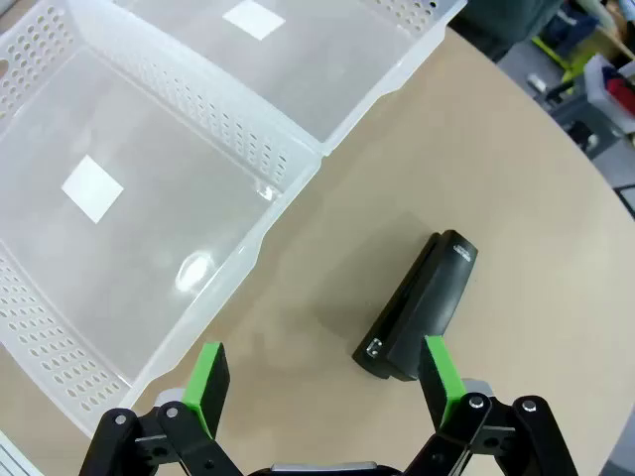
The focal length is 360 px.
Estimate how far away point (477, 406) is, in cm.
8.6
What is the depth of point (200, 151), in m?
0.261
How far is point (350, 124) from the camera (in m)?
0.206
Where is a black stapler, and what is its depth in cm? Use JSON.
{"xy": [422, 302], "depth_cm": 22.7}
